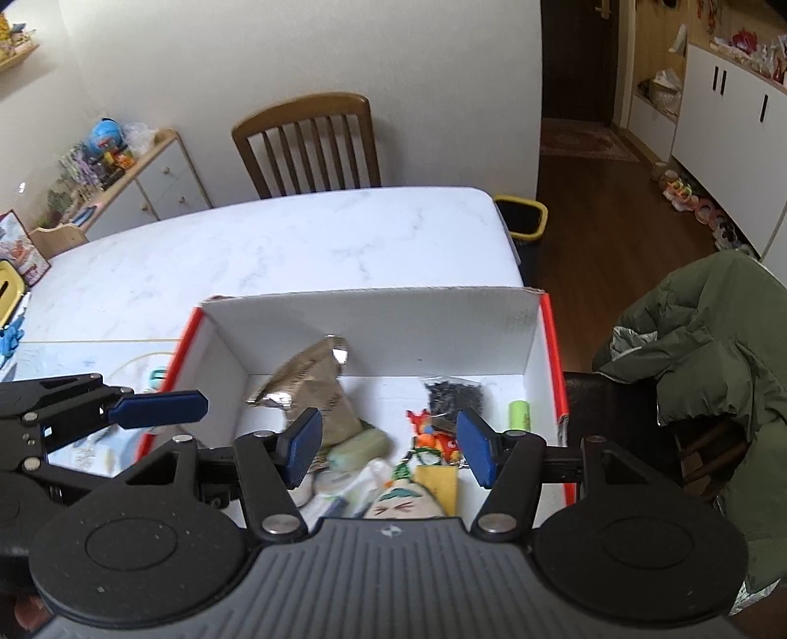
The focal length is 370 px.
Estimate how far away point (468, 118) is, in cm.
103.7
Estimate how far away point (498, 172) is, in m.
1.18
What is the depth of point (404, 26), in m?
0.81
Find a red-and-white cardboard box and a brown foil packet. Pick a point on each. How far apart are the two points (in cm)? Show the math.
Red-and-white cardboard box: pixel (490, 335), depth ≈ 27.8 cm
Brown foil packet: pixel (307, 382), depth ≈ 26.6 cm
Gap across the image ≈ 14.3 cm
Depth gap = 27.8 - 26.6 = 1.2 cm
Straight-line distance = sqrt(gap across the image^2 + depth gap^2) = sqrt(14.3^2 + 1.2^2) = 14.4 cm
